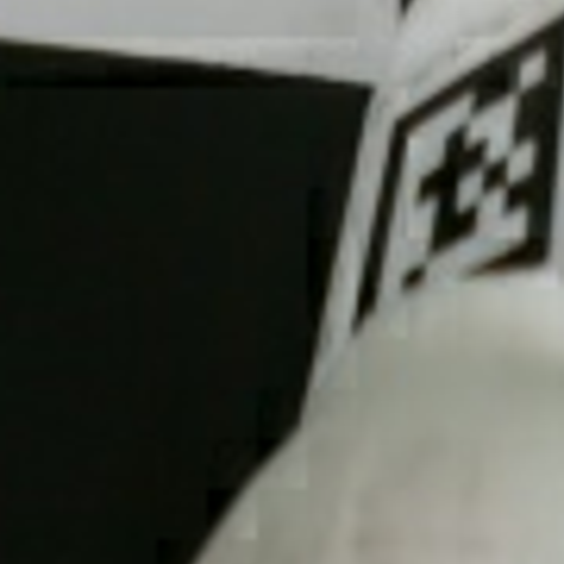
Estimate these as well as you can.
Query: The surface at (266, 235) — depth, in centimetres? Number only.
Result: 16.3
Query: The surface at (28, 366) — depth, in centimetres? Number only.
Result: 15.8
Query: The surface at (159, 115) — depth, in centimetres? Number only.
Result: 17.3
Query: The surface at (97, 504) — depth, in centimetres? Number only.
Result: 14.9
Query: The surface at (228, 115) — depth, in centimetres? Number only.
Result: 17.2
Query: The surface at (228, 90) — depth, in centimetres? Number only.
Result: 17.4
